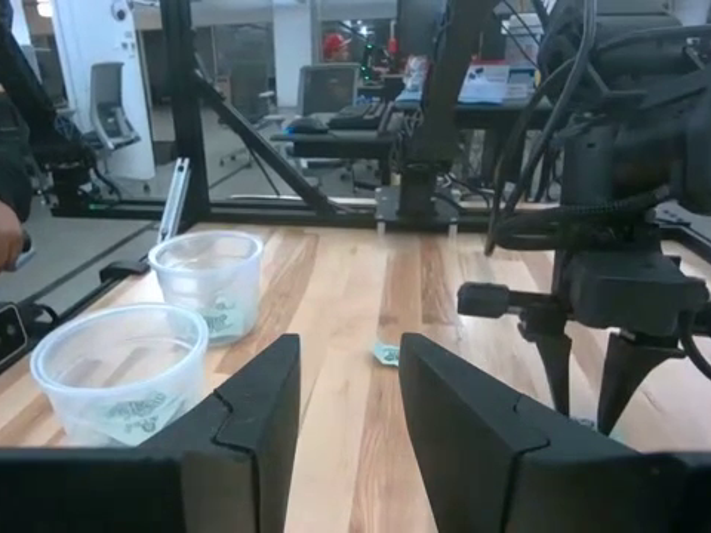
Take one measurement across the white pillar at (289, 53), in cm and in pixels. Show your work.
Real size ≈ 30.9 cm
Edges: (274, 53), (313, 53)
Size in pixels = 313 − 274 = 39 px
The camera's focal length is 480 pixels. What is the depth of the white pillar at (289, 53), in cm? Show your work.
Depth = focal length × real size ÷ size in pixels = 480 × 30.9 ÷ 39 = 380.3 cm
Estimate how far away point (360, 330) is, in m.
0.473
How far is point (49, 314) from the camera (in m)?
0.500
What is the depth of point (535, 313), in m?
0.322
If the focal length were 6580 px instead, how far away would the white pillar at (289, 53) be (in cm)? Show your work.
Depth = focal length × real size ÷ size in pixels = 6580 × 30.9 ÷ 39 = 5213.4 cm
